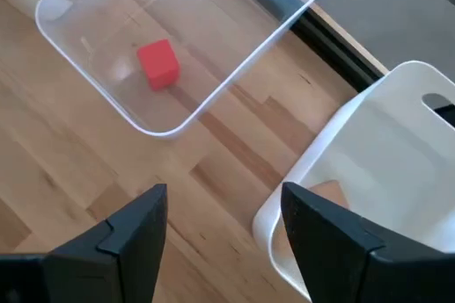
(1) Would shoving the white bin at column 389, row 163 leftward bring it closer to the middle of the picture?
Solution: Yes.
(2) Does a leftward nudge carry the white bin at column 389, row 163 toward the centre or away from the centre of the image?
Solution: Toward the centre.
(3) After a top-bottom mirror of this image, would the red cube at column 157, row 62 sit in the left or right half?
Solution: Left.
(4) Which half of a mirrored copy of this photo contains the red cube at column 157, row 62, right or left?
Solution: Right.
